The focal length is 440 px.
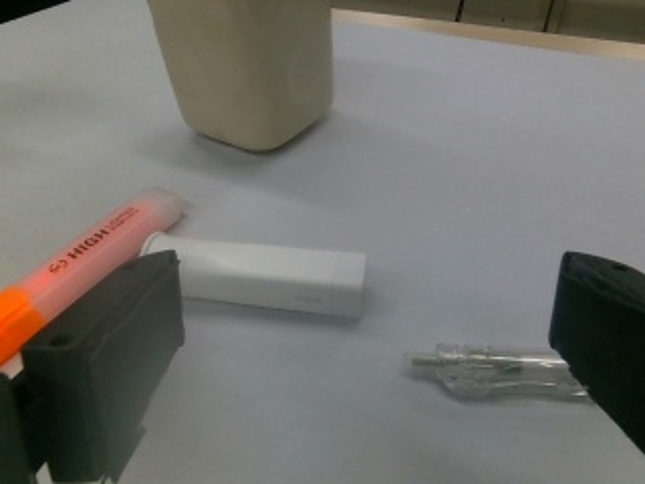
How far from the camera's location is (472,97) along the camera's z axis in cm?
30.2

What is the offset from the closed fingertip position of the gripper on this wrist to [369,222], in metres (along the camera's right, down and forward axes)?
(0.013, -0.016, 0.102)

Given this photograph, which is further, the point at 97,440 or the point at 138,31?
the point at 138,31

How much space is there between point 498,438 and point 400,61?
0.303 m

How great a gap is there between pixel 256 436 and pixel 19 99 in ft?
1.149

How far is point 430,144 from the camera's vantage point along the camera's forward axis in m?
0.263

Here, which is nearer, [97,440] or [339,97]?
[97,440]

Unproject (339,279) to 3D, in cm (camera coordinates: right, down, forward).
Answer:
(0.6, 1.4, 16.2)

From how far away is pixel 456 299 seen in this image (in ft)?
0.580

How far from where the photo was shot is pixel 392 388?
0.494ft

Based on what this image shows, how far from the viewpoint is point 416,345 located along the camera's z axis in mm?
162

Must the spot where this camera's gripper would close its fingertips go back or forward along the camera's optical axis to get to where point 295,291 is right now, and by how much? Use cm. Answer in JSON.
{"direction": "forward", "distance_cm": 5.3}

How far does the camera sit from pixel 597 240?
0.643 feet

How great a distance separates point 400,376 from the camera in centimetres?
15.4

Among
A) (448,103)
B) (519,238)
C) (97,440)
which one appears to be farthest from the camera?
(448,103)

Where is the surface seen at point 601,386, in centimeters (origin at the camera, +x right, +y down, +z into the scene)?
(5.2, 2.7, 8.0)

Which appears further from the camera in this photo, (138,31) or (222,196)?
(138,31)

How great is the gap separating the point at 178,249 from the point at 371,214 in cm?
9.5

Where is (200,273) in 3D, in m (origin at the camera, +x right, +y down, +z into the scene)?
(-0.047, 0.012, 0.169)

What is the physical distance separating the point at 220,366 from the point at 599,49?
0.444 meters

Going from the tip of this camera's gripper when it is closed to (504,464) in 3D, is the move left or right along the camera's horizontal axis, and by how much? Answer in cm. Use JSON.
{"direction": "right", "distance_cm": 4.5}

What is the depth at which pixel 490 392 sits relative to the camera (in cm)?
14.6

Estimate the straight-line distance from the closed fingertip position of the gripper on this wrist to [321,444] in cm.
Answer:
6.4

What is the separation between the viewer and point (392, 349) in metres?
0.161

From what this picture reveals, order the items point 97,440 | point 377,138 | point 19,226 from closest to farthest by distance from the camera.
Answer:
point 97,440
point 19,226
point 377,138

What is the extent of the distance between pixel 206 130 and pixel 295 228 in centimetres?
10.0

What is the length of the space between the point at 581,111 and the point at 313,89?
174mm
